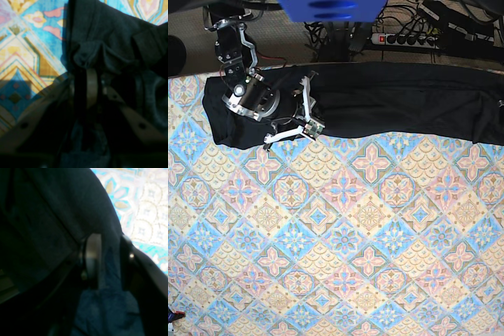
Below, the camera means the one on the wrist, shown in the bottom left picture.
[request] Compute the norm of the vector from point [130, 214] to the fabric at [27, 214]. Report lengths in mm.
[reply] ~124 mm
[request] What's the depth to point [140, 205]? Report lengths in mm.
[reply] ~167 mm
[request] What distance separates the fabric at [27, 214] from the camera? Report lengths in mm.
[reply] ~150 mm
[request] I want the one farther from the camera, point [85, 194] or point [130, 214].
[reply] point [130, 214]
